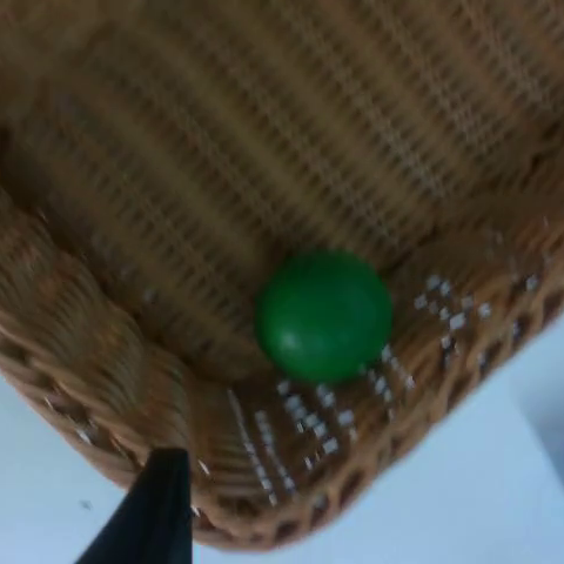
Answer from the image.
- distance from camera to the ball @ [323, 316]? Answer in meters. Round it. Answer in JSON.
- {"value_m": 0.22}
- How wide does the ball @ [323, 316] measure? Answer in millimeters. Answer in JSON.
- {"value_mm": 41}
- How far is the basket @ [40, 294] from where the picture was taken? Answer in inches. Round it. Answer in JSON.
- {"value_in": 9}
